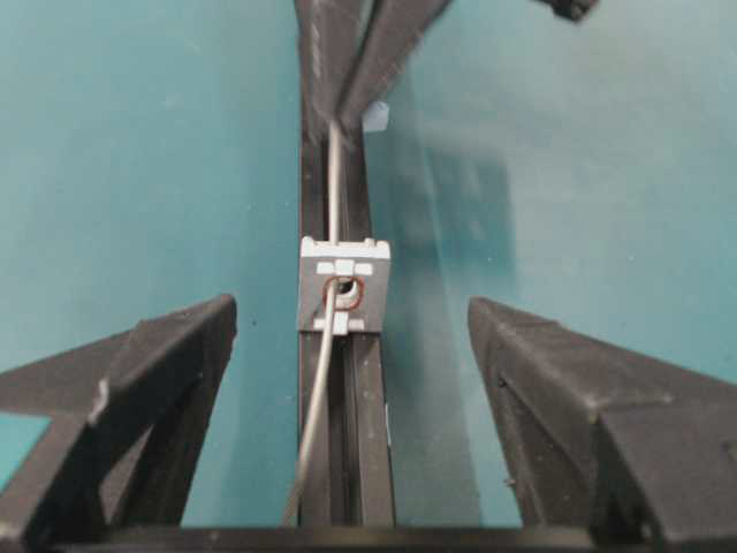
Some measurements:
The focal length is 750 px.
distance from camera to pixel (62,100), in meters? Roughly is fine. Use a full sentence.
The depth of pixel (62,100) is 0.28 m.

Who's farther from the camera here, pixel (437,257) or pixel (598,430)? Use a full sentence.
As for pixel (437,257) and pixel (598,430), the farther away is pixel (437,257).

Pixel (265,233) is further than pixel (295,424) by how much, in meters? Roughly is fine. Use a full sentence.
How much farther pixel (265,233) is than pixel (295,424) from the camera: 0.04 m.

how far away is pixel (183,201) from the camera in this shot
Measure in meters. Roughly is fine. Use a full sentence.
The range from the camera to pixel (183,201) is 0.25 m.

